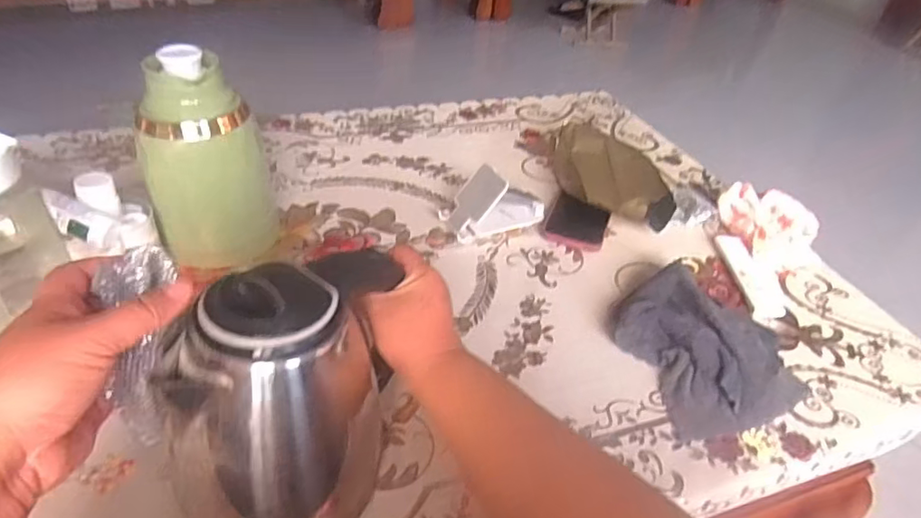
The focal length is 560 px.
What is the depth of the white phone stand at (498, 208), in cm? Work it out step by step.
Edge pixels: (514, 188), (462, 243)
Real size ~ 10.2 cm
Size in pixels = sqrt((514 - 462)**2 + (243 - 188)**2) = 76 px
Distance = focal length * real size / size in pixels = 560 * 10.2 / 76 = 75.2 cm
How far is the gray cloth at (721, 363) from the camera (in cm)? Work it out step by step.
Edge pixels: (658, 270), (761, 425)
Real size ~ 19.7 cm
Size in pixels = sqrt((761 - 658)**2 + (425 - 270)**2) = 186 px
Distance = focal length * real size / size in pixels = 560 * 19.7 / 186 = 59.3 cm
